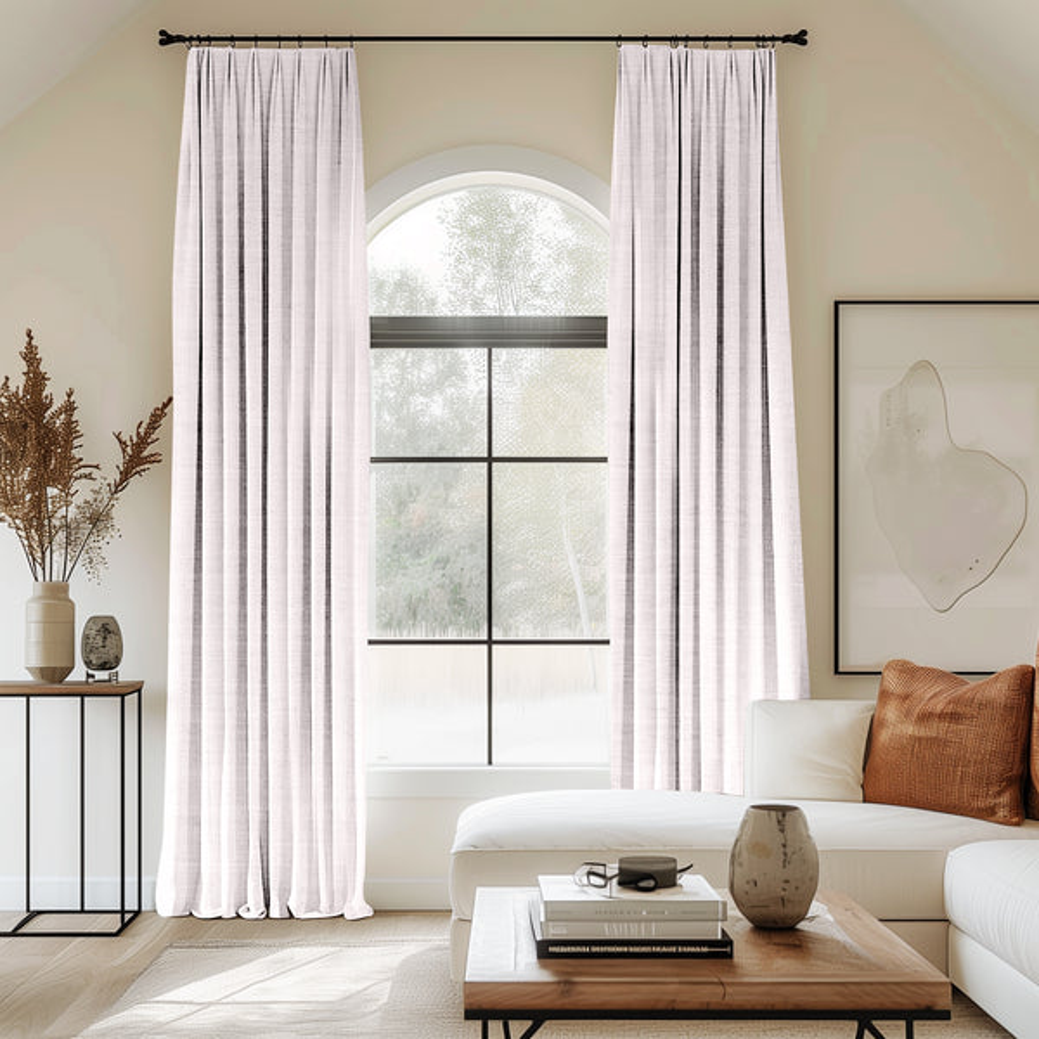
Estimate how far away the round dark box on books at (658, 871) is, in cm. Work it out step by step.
Edge pixels: (616, 867), (692, 867)
Physical size: about 13.5 cm
Apparent size = 692 - 616 = 76 px
Focal length: about 1160 px
Distance = focal length * physical size / apparent size = 1160 * 13.5 / 76 = 206.1 cm
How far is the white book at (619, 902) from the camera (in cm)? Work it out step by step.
Edge pixels: (538, 900), (725, 900)
Physical size: about 32.2 cm
Apparent size = 725 - 538 = 187 px
Distance = focal length * physical size / apparent size = 1160 * 32.2 / 187 = 199.7 cm
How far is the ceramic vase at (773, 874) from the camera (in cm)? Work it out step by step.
Edge pixels: (773, 803), (773, 931)
Physical size: about 23.0 cm
Apparent size = 931 - 803 = 128 px
Distance = focal length * physical size / apparent size = 1160 * 23.0 / 128 = 208.4 cm
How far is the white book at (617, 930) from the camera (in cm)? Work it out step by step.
Edge pixels: (534, 930), (722, 930)
Physical size: about 32.3 cm
Apparent size = 722 - 534 = 188 px
Distance = focal length * physical size / apparent size = 1160 * 32.3 / 188 = 199.3 cm
